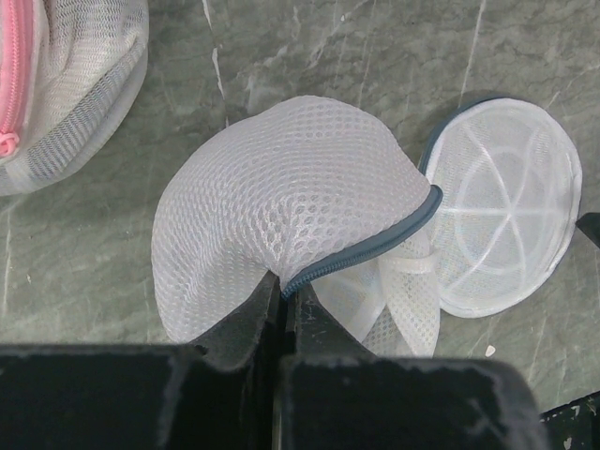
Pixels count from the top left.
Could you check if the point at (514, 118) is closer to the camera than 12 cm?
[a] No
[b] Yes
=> [a] No
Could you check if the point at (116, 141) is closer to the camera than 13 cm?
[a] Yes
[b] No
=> [b] No
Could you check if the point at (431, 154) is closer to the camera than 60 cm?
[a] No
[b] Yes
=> [b] Yes
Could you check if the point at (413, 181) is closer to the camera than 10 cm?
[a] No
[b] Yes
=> [a] No
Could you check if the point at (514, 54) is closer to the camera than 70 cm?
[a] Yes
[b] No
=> [a] Yes
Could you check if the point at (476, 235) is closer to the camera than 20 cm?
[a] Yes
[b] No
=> [b] No
